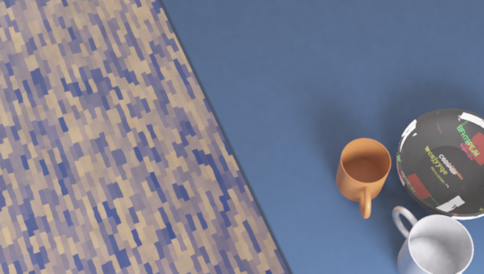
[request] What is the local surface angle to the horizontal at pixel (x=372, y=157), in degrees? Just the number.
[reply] 90
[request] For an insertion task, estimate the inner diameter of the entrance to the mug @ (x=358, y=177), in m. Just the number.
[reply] 0.071
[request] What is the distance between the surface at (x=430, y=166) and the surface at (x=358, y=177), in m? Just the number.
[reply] 0.114
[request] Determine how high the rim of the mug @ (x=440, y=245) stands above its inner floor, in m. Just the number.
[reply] 0.088
